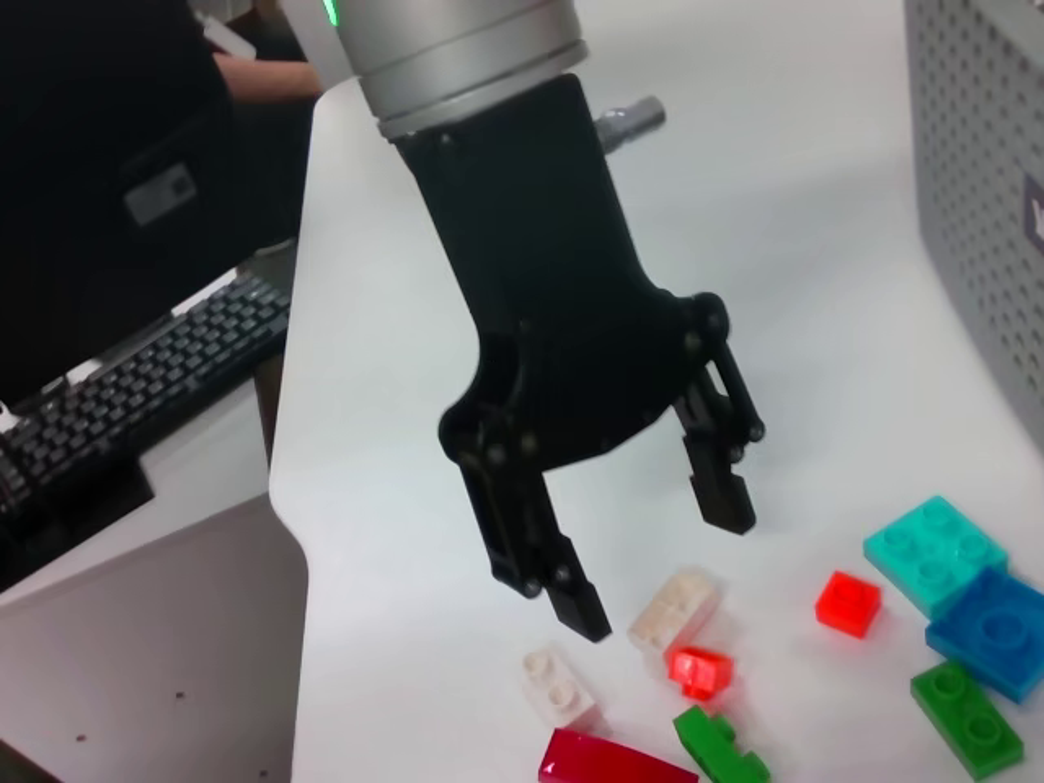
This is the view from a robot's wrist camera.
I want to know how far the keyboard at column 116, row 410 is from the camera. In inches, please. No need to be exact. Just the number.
34
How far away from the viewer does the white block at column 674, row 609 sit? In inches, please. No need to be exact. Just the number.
13
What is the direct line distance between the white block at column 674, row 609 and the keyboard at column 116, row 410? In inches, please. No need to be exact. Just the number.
26
